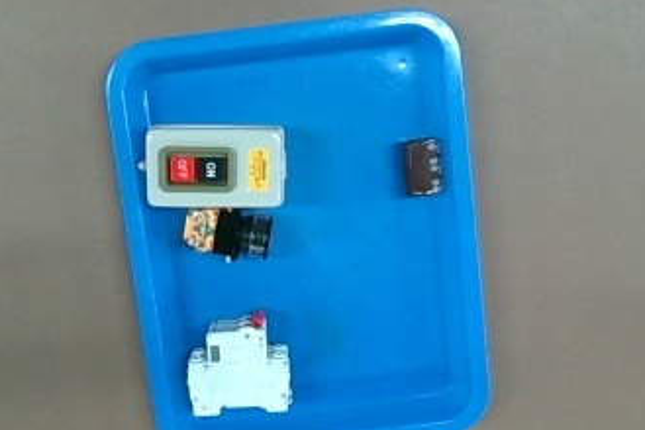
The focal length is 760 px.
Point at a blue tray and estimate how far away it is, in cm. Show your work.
Location: (369, 277)
Edge pixels: (132, 258), (474, 216)
Span in pixels = sqrt((474 - 132)**2 + (258 - 216)**2) = 345 px
True span ~ 26.2 cm
Depth = focal length * true span / span in pixels = 760 * 26.2 / 345 = 57.7 cm
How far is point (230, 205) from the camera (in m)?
0.552
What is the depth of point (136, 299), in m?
0.584
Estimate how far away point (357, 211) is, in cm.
60.4
